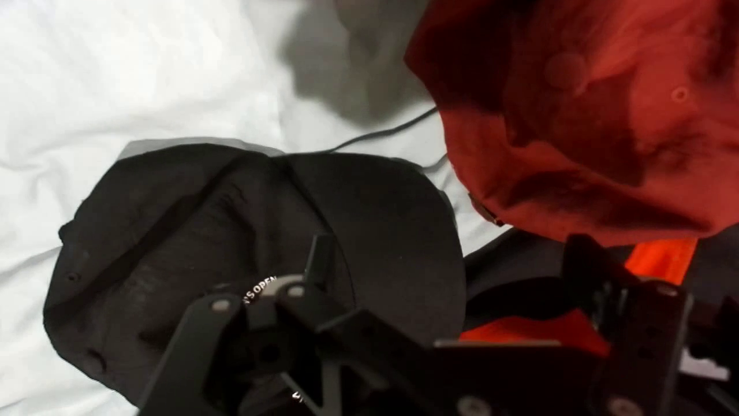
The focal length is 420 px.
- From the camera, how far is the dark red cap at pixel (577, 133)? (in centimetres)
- 18.5 centimetres
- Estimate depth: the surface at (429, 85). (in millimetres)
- 227 millimetres
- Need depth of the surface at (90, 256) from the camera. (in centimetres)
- 27.4 centimetres
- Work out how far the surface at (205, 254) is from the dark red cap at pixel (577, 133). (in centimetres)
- 20.9 centimetres
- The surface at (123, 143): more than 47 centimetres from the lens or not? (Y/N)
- N
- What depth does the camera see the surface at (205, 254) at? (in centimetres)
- 25.1 centimetres
